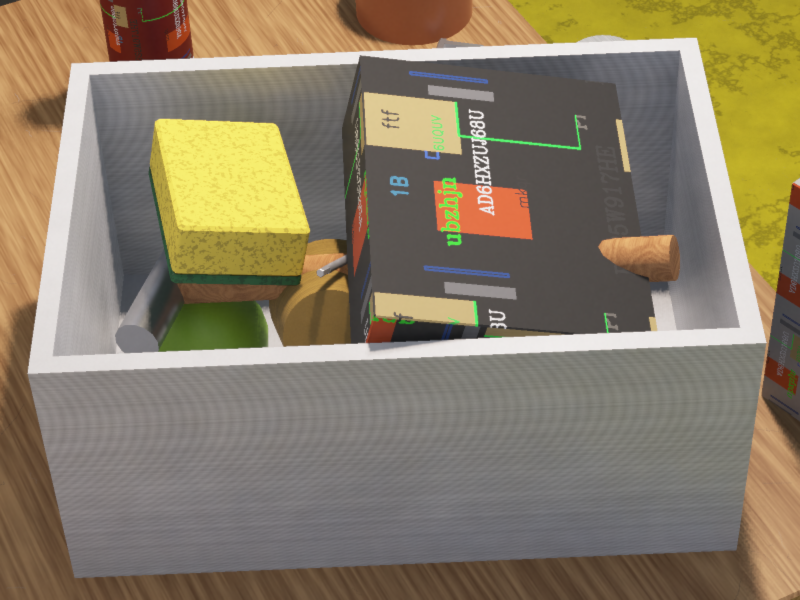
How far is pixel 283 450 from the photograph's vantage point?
1068 millimetres

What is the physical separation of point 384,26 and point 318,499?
1.643 ft

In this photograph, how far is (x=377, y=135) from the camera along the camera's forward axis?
43.48 inches

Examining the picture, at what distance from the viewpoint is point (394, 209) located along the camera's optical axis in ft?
3.511

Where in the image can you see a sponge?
[227,203]

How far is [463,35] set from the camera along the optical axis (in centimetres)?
149.8

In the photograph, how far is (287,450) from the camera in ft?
3.506

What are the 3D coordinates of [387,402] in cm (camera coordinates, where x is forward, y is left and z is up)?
(104.5, 0.7, -5.4)

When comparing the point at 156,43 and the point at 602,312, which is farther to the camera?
the point at 156,43

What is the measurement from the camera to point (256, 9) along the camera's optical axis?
152.9 centimetres

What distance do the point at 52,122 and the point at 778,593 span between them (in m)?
0.635

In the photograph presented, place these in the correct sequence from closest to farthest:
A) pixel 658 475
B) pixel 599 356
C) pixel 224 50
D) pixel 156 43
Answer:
pixel 599 356 < pixel 658 475 < pixel 156 43 < pixel 224 50

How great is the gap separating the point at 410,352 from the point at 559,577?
0.189 metres

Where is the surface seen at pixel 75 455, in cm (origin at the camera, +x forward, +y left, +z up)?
(106.6, 17.4, -8.3)

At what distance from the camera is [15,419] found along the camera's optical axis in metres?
1.229

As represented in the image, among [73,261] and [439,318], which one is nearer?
[439,318]

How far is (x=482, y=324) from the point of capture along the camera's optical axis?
103.0cm

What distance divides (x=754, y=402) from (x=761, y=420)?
0.533 ft
